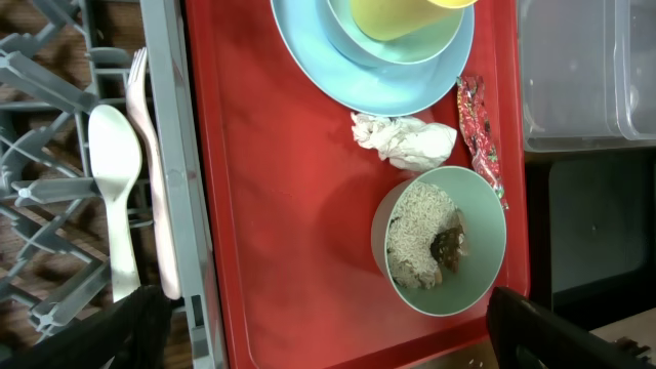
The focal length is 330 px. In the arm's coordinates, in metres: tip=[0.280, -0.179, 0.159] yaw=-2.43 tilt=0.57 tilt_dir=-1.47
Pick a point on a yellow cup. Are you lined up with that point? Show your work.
Yellow cup: at (387, 18)
Where the gripper would land: (251, 228)
Error right in the picture ≈ 0.087 m
Error up in the picture ≈ 0.152 m
Picture right, in the arm's axes = (cos(yaw), sin(yaw)) = (cos(-2.43), sin(-2.43)) = (-0.757, -0.653)
Picture up, in the arm's axes = (-sin(yaw), cos(yaw)) = (0.653, -0.757)
Move = error right × picture right + error up × picture up = 0.087 × (-0.757, -0.653) + 0.152 × (0.653, -0.757) = (0.033, -0.172) m
Target = tip + move = (0.280, -0.179) + (0.033, -0.172) = (0.313, -0.351) m
Length of the move = √(0.033² + (-0.172)²) = 0.175 m
Lined up (within 0.02 m)? 0.175 ≥ 0.02, so no
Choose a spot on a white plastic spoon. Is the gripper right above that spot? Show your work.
White plastic spoon: at (115, 150)
Where the gripper would land: (251, 228)
Error right in the picture ≈ -0.083 m
Error up in the picture ≈ 0.053 m
Picture right, in the arm's axes = (cos(yaw), sin(yaw)) = (cos(-2.43), sin(-2.43)) = (-0.757, -0.653)
Picture up, in the arm's axes = (-sin(yaw), cos(yaw)) = (0.653, -0.757)
Move = error right × picture right + error up × picture up = -0.083 × (-0.757, -0.653) + 0.053 × (0.653, -0.757) = (0.097, 0.014) m
Target = tip + move = (0.280, -0.179) + (0.097, 0.014) = (0.377, -0.165) m
Length of the move = √(0.097² + 0.014²) = 0.098 m
Lined up (within 0.02 m)? 0.098 ≥ 0.02, so no
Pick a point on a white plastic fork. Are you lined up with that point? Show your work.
White plastic fork: at (135, 90)
Where the gripper would land: (251, 228)
Error right in the picture ≈ -0.072 m
Error up in the picture ≈ 0.088 m
Picture right, in the arm's axes = (cos(yaw), sin(yaw)) = (cos(-2.43), sin(-2.43)) = (-0.757, -0.653)
Picture up, in the arm's axes = (-sin(yaw), cos(yaw)) = (0.653, -0.757)
Move = error right × picture right + error up × picture up = -0.072 × (-0.757, -0.653) + 0.088 × (0.653, -0.757) = (0.112, -0.020) m
Target = tip + move = (0.280, -0.179) + (0.112, -0.020) = (0.392, -0.199) m
Length of the move = √(0.112² + (-0.020)²) = 0.114 m
Lined up (within 0.02 m)? 0.114 ≥ 0.02, so no
